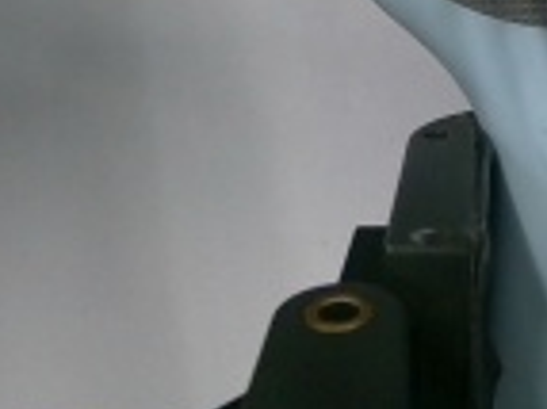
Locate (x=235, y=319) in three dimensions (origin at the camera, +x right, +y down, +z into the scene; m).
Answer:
(-0.011, 0.038, 0.295)

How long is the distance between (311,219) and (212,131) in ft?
0.163

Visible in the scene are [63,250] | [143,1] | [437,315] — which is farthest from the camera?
[143,1]

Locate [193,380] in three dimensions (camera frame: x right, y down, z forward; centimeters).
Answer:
(-2.4, 5.6, 29.0)

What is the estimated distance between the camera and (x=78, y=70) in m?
0.330

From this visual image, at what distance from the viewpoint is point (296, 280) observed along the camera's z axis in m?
0.296

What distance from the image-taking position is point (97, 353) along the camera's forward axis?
0.297 meters

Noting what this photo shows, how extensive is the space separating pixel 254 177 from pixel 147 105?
49 mm

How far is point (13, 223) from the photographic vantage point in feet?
1.029

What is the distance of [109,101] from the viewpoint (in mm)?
325

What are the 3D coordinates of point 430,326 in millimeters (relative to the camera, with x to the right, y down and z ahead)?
(13, 10, 71)

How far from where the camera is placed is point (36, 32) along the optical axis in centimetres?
33.7

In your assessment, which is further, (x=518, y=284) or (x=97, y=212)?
(x=97, y=212)

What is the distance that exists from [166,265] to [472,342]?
23.9cm

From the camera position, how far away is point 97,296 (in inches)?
11.92

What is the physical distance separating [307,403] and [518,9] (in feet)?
0.150

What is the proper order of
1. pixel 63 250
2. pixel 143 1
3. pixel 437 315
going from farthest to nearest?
pixel 143 1, pixel 63 250, pixel 437 315

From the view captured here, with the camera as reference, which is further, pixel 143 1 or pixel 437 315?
pixel 143 1

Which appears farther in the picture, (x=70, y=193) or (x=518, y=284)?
(x=70, y=193)

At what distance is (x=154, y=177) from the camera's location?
1.029ft

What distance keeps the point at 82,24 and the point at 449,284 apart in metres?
0.290

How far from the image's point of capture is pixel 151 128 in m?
0.320

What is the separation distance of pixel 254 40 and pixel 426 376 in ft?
0.878
